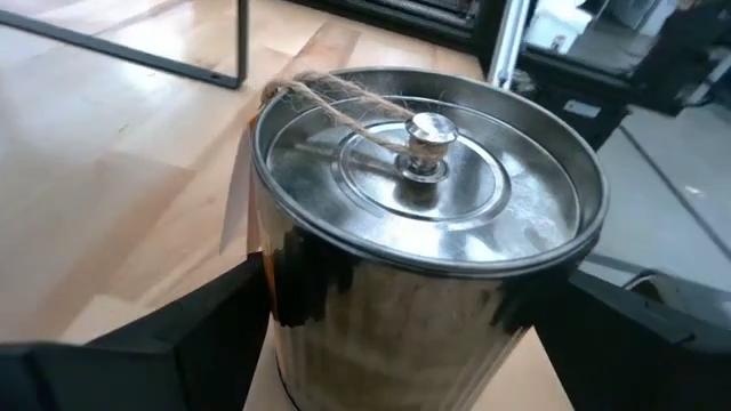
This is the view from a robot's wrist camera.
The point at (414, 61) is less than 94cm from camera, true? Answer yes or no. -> yes
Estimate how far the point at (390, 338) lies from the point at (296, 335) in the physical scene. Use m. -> approximately 0.027m
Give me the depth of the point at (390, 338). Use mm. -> approximately 74mm
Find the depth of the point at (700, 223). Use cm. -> approximately 199.0cm
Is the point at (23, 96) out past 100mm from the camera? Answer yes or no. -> yes
